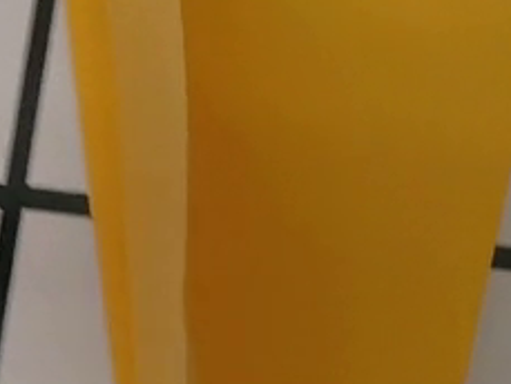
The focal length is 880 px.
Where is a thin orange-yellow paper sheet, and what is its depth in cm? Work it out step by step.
Position in the image: (335, 68)
Endpoints: (87, 163), (493, 238)
Apparent span = sqrt((493 - 87)^2 + (238 - 163)^2) = 413 px
Physical span ≈ 6.7 cm
Depth = focal length * physical span / apparent span = 880 * 6.7 / 413 = 14.3 cm
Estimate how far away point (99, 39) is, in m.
0.15
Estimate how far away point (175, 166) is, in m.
0.14
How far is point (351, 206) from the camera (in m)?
0.14
